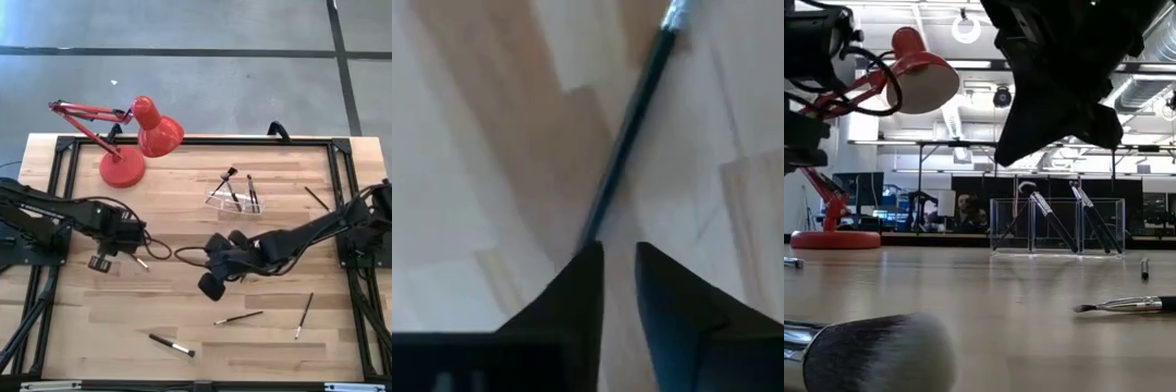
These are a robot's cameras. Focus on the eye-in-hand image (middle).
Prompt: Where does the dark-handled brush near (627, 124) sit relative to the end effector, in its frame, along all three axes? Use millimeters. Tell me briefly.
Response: Shift 2 mm right, 38 mm up and 25 mm forward.

